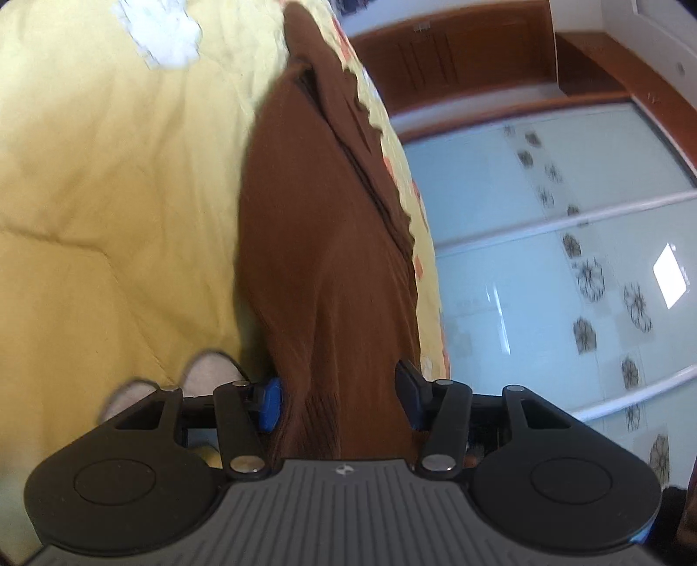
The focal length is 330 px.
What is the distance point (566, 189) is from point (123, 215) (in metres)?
1.581

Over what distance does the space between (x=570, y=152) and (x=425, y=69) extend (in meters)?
1.583

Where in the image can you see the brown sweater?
[323,261]

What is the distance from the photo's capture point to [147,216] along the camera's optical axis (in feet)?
0.316

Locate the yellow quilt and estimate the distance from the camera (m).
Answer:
(109, 218), 0.081 m

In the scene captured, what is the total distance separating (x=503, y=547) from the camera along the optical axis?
3.5cm

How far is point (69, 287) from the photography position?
65mm

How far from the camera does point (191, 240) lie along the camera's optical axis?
0.383ft

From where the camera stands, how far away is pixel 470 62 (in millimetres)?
2108

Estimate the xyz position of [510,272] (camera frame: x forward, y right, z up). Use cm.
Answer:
(112.1, 63.3, 7.0)

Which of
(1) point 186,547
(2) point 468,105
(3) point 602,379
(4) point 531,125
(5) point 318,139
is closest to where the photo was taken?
(1) point 186,547

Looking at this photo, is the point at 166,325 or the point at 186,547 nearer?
the point at 186,547

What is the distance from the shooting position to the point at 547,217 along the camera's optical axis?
45.52 inches

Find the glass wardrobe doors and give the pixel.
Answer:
(545, 270)

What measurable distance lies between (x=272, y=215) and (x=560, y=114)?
6.468 feet

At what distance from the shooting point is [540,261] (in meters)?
1.078

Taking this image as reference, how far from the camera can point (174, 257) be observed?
10.6 centimetres

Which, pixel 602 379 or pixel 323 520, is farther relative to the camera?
pixel 602 379

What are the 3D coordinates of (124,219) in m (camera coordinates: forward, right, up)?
(0.087, -0.071, 0.023)

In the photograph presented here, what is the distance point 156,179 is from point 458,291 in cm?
119.7
